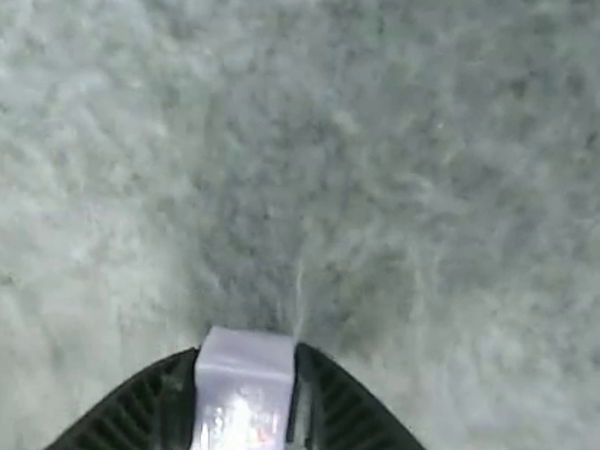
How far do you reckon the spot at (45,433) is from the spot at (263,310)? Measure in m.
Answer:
Estimated: 0.062 m.
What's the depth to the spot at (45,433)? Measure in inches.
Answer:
5.9 in or so.
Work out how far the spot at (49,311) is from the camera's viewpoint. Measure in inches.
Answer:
It's 5.5 in away.
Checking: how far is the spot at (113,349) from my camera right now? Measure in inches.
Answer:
Somewhere near 5.6 in.
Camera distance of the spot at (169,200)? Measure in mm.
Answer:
It's roughly 131 mm from the lens.
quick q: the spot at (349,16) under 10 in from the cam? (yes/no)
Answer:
yes
